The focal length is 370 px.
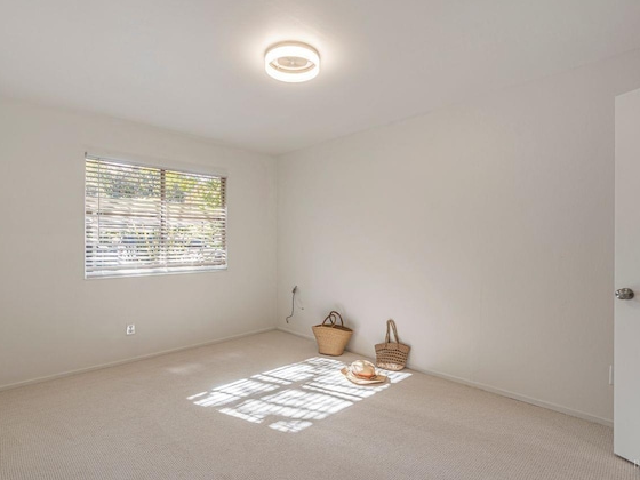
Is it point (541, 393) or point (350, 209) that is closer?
point (541, 393)

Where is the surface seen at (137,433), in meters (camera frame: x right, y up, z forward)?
(-1.19, -1.26, 2.36)

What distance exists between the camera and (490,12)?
2.03 meters

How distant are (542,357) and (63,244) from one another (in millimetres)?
4202

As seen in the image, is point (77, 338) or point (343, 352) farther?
point (343, 352)

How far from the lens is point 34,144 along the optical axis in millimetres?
3219

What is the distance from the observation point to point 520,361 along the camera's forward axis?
2.92 metres

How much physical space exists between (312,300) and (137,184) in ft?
8.06

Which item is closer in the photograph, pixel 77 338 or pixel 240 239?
pixel 77 338

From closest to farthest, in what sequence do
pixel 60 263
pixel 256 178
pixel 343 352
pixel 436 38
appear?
1. pixel 436 38
2. pixel 60 263
3. pixel 343 352
4. pixel 256 178

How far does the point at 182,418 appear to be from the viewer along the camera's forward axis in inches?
101

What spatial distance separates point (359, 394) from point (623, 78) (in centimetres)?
296

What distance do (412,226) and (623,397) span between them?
2023 mm

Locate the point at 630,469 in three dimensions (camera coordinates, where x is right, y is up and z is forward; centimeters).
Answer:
(170, -126, 204)

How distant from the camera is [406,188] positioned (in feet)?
12.2

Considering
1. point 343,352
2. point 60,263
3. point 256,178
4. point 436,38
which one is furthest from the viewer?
point 256,178

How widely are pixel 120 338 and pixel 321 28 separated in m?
3.44

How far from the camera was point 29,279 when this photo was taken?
3.18 metres

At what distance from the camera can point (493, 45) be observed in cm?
236

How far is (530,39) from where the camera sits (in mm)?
2303

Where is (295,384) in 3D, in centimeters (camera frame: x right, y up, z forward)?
(-22, -127, 320)

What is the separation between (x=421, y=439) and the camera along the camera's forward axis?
234cm

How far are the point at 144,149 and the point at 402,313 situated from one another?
3224 mm
